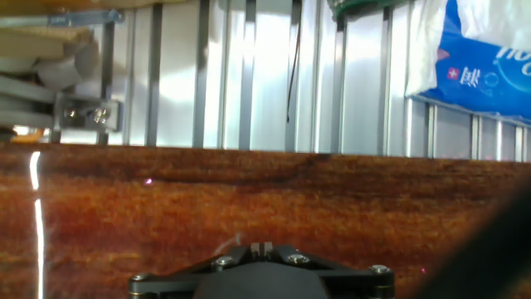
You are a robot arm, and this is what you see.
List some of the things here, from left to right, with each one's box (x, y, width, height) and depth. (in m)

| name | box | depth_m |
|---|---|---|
| metal bracket | [0, 76, 123, 56] | 0.245 |
| cardboard box | [0, 27, 90, 32] | 0.257 |
| blue plastic package | [422, 0, 109, 125] | 0.288 |

